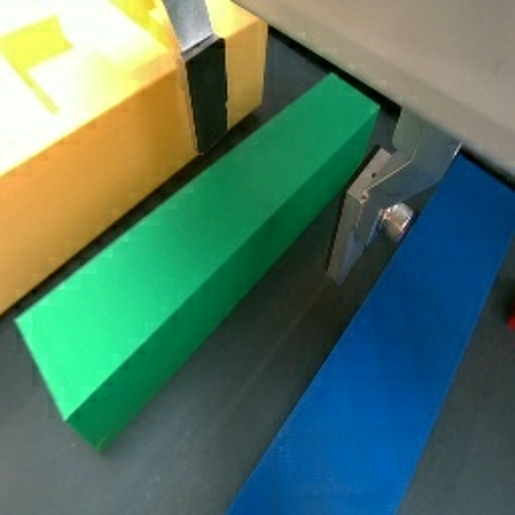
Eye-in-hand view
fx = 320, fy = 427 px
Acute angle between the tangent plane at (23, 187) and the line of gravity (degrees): 1
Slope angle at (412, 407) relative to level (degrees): 0
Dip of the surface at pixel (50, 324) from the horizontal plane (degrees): 1
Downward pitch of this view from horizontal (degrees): 53
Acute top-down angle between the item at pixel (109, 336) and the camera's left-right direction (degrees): 46
